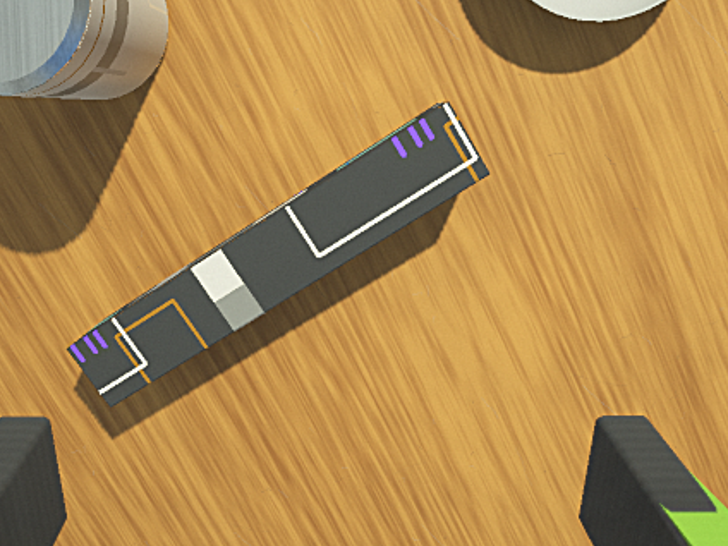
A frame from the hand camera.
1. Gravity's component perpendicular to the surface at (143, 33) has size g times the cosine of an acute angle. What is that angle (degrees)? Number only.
90
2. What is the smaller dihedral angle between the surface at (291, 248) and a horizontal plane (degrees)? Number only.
0
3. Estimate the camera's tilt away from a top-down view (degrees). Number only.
12
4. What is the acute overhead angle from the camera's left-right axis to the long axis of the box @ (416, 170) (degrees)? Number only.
32
